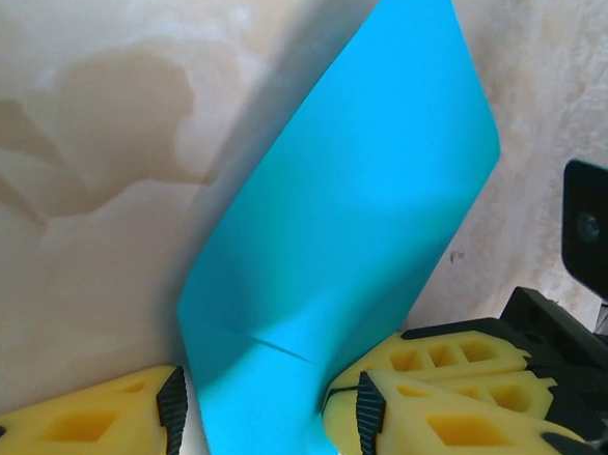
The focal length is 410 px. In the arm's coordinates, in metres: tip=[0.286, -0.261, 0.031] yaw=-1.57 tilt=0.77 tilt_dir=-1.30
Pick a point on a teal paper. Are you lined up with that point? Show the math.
Teal paper: pixel (319, 261)
Spot straight below the gripper: (238, 366)
Error right in the image ≈ 0.028 m
Error up in the image ≈ 0.022 m
Image right, in the arm's axes = (cos(yaw), sin(yaw)) = (cos(-1.57), sin(-1.57)) = (0.001, -1.000)
Image up, in the arm's axes = (-sin(yaw), cos(yaw)) = (1.000, 0.001)
Move = error right * image right + error up * image up = 0.028 * (0.001, -1.000) + 0.022 * (1.000, 0.001) = (0.022, -0.028) m
Target = tip + move = (0.286, -0.261) + (0.022, -0.028) = (0.308, -0.289) m
Length of the move = sqrt(0.022^2 + (-0.028)^2) = 0.036 m
Lined up (within 0.02 m)? 0.036 >= 0.02, so no
